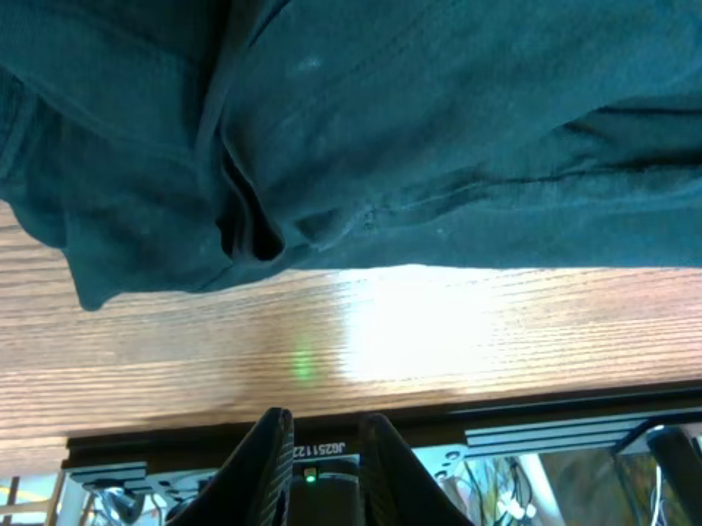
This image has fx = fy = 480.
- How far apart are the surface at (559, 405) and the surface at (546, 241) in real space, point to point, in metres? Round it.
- 0.18 m
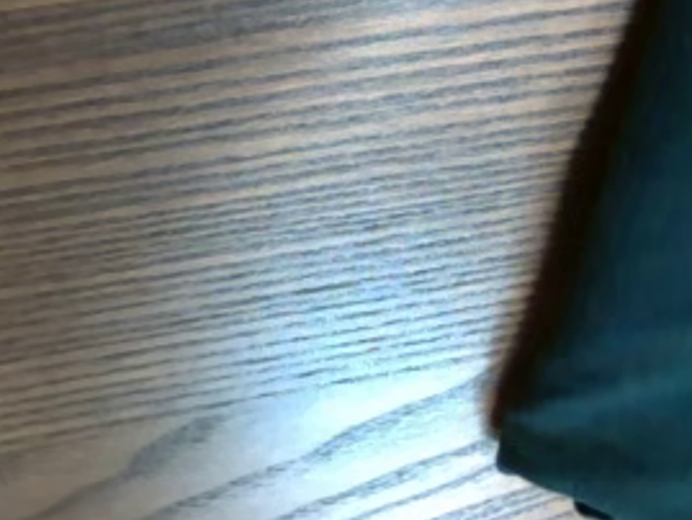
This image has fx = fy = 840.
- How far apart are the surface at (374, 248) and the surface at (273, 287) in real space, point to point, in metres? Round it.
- 0.02 m
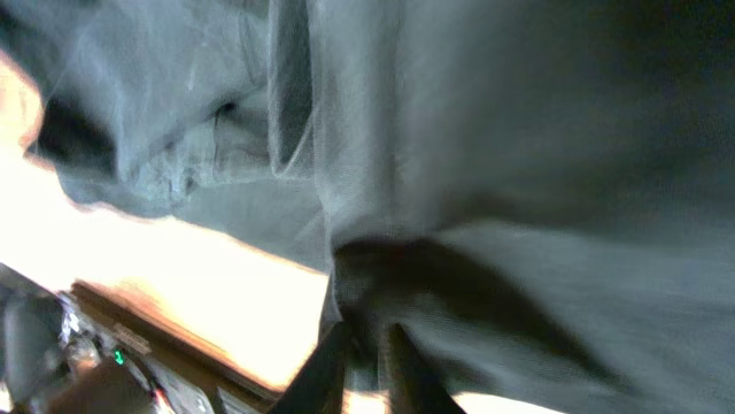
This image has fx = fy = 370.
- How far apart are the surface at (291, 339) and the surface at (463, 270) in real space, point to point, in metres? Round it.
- 0.14 m
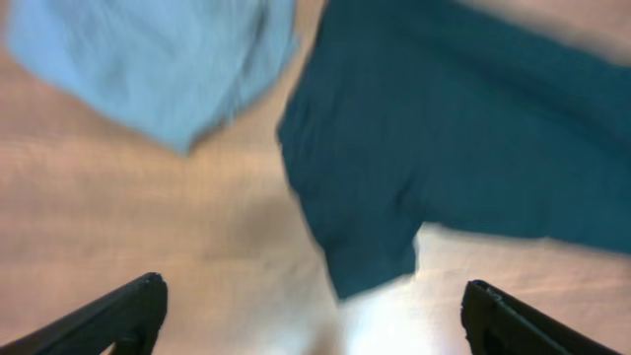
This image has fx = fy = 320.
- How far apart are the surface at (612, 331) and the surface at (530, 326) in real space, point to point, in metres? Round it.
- 0.53 m
